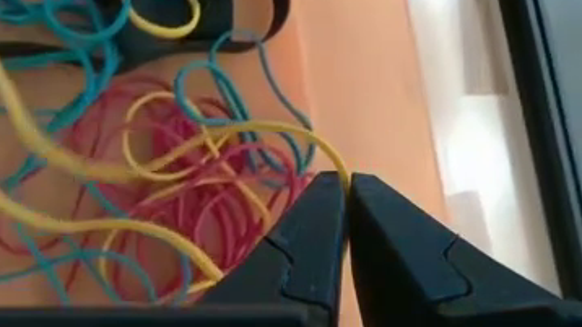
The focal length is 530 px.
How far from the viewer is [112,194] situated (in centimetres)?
19.6

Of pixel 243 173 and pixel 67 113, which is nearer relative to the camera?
pixel 67 113

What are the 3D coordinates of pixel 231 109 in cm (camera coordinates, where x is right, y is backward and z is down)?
(-2.5, -22.2, -2.3)

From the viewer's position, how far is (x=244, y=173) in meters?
0.216

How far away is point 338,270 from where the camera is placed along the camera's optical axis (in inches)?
2.77

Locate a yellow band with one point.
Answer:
(18, 116)

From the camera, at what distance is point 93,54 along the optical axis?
7.31 inches

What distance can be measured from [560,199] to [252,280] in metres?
0.304

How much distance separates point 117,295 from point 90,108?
2.65 inches

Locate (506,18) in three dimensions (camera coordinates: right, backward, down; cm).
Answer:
(13.9, -33.1, -9.3)

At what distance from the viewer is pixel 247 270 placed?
6.8 centimetres

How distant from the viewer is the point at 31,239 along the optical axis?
0.608ft

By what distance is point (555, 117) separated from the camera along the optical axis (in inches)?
12.56

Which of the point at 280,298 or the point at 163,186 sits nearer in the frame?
the point at 280,298

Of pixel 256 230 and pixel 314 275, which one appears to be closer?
pixel 314 275

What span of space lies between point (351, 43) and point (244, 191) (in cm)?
10.3

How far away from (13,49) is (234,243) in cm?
10.7

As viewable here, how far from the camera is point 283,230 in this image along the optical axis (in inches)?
3.14
